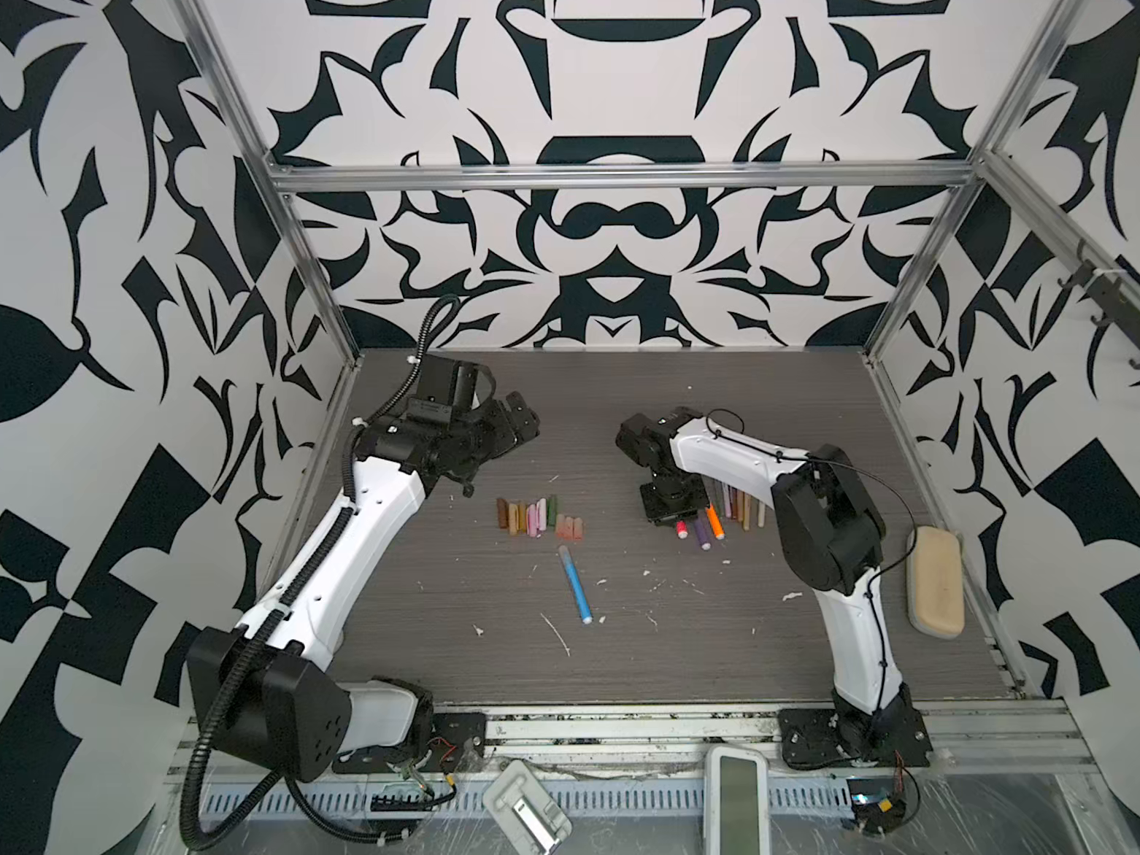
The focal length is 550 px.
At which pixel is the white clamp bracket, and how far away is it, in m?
(517, 801), 0.688 m
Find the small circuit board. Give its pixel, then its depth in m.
(873, 801), 0.719 m
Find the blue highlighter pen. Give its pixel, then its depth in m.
(567, 561), 0.906 m
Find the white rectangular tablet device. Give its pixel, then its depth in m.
(736, 810), 0.666 m
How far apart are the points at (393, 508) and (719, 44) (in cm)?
78.9
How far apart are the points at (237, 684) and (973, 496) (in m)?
1.080
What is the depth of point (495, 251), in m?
1.091
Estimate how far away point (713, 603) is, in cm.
88.9
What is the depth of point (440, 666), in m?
0.826
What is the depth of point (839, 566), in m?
0.550
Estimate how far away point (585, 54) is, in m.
0.822
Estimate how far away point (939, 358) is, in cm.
105.3
